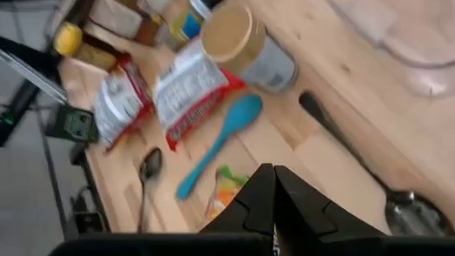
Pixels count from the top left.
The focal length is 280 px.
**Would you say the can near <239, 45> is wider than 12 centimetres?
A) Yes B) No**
B

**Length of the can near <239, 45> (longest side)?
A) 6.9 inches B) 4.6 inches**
B

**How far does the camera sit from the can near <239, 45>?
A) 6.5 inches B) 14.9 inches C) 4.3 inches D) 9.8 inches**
D

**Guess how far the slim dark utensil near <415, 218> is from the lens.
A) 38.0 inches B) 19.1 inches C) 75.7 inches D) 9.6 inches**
D

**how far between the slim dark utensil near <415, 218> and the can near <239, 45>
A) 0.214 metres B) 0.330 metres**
A

